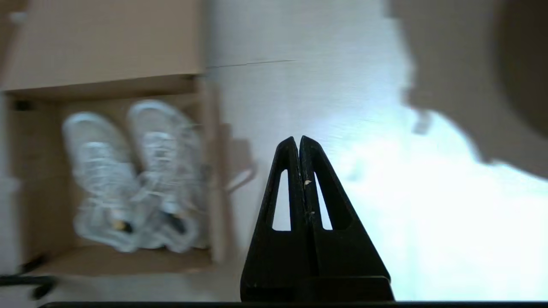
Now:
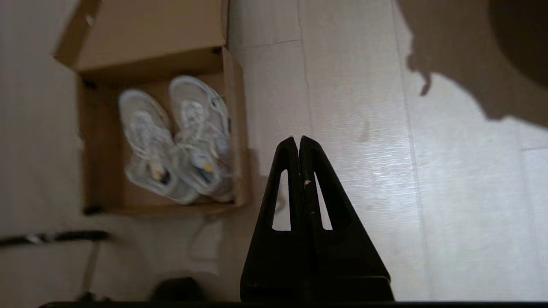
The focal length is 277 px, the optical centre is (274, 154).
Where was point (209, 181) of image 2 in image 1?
[182, 231]
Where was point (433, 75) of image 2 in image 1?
[431, 113]
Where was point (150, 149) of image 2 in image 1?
[107, 192]
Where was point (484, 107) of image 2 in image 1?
[480, 150]
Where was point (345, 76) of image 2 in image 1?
[337, 107]
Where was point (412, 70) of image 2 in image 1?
[410, 105]
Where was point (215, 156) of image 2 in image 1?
[189, 206]
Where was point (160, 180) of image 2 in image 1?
[121, 229]
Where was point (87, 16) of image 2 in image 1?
[13, 15]
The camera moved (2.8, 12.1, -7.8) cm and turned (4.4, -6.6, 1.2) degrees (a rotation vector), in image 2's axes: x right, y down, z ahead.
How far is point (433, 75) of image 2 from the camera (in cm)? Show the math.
Same point in image 1: (431, 113)
Lens distortion: small
Corrected for the turn = (431, 113) rotated by (-4.4, 6.6, -1.2) degrees = (474, 128)
Parallax in y = 128 - 75 = 53 px
Pixels from centre = 128 - 154 = -26 px
Depth = (focal length × move down - pixels from centre × move ahead) / parallax = (277 × 12.1 - (-26) × (-7.8)) / 53 = (3351.7 - 202.8) / 53 = 3148.9 / 53 = 59.4 cm
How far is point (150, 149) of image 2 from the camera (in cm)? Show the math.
Same point in image 1: (107, 192)
Lens distortion: small
Corrected for the turn = (107, 192) rotated by (-4.4, 6.6, -1.2) degrees = (147, 214)
Parallax in y = 214 - 149 = 65 px
Pixels from centre = 214 - 154 = 60 px
Depth = (focal length × move down - pixels from centre × move ahead) / parallax = (277 × 12.1 - 60 × (-7.8)) / 65 = (3351.7 - (-468)) / 65 = 3819.7 / 65 = 58.8 cm
